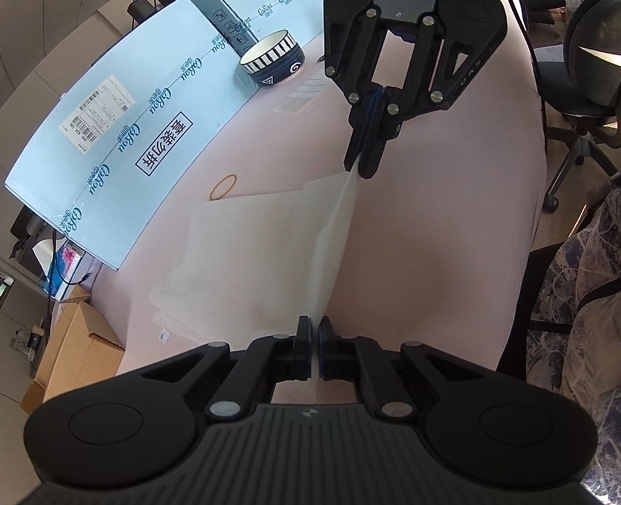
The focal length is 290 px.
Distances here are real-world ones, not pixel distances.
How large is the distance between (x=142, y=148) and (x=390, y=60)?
1.406 feet

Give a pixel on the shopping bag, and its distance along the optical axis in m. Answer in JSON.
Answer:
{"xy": [270, 249], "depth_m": 0.237}

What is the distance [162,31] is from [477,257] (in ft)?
1.964

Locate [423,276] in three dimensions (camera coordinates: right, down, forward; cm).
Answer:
(6.5, 1.4, 16.1)

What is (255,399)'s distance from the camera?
2.69 inches

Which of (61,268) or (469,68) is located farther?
(61,268)

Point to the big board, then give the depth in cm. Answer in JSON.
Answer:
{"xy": [125, 128], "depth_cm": 40.2}

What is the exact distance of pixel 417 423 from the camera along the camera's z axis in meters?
0.055

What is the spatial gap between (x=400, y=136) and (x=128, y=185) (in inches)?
17.55

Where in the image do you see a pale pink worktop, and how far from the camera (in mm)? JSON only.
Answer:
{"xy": [447, 234], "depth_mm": 167}

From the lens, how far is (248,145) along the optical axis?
400 mm

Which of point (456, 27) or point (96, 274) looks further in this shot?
point (96, 274)

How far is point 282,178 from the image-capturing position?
0.969 ft

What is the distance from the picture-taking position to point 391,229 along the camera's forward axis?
19.1cm

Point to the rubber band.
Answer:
(222,187)

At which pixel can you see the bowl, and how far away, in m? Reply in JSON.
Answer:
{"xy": [272, 63], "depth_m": 0.448}

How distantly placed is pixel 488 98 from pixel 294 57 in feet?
1.260

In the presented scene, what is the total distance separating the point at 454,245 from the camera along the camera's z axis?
0.526 ft

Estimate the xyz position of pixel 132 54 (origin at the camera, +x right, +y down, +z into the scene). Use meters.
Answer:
(-0.314, -0.349, 0.358)

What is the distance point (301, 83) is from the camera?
17.31 inches

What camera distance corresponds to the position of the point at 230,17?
0.472 meters
